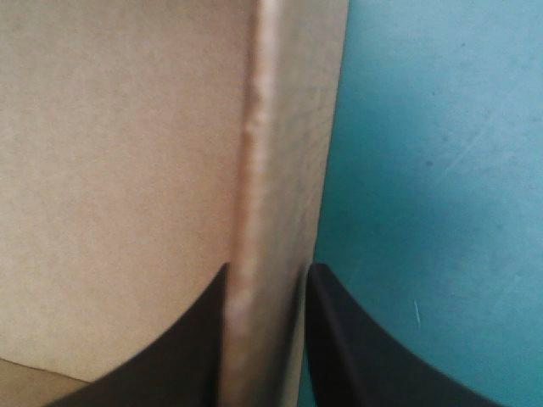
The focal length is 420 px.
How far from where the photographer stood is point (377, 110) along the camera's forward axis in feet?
0.477

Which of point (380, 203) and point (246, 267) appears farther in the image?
point (380, 203)

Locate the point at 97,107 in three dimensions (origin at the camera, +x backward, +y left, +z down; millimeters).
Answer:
(-160, 66, -29)

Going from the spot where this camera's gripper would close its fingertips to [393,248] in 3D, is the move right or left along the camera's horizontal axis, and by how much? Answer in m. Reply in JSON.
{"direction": "right", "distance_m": 0.043}

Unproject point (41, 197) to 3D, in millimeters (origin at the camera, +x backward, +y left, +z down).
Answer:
(-177, 96, 6)

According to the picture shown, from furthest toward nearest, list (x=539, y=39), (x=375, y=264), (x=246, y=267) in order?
(x=375, y=264) → (x=539, y=39) → (x=246, y=267)

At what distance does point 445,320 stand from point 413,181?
0.053 m

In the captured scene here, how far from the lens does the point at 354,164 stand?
0.494 ft

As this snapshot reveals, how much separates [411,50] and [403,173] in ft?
0.135

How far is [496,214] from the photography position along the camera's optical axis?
14.3cm

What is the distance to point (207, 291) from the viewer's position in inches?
3.95

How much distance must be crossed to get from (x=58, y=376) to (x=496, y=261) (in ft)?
0.634

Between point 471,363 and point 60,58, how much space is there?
0.189 meters

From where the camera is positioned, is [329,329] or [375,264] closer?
[329,329]

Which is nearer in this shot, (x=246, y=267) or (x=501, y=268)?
(x=246, y=267)

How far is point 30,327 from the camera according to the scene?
195 mm

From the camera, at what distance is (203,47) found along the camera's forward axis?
14.4 cm

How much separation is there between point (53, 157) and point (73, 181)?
0.012 metres

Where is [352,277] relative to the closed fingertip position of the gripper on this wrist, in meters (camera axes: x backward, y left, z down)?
(-0.037, -0.030, 0.003)

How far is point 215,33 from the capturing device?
14.2 centimetres

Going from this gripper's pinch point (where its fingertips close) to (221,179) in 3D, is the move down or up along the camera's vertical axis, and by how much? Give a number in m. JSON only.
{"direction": "up", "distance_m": 0.034}

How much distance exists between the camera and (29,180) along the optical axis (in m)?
0.176

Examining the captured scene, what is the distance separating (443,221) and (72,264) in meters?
0.150

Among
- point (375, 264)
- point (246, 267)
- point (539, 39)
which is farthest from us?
point (375, 264)

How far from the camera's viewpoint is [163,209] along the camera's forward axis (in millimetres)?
164

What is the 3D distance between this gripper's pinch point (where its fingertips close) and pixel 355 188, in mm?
52

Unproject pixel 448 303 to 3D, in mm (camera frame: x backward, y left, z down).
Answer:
(-152, -64, 43)
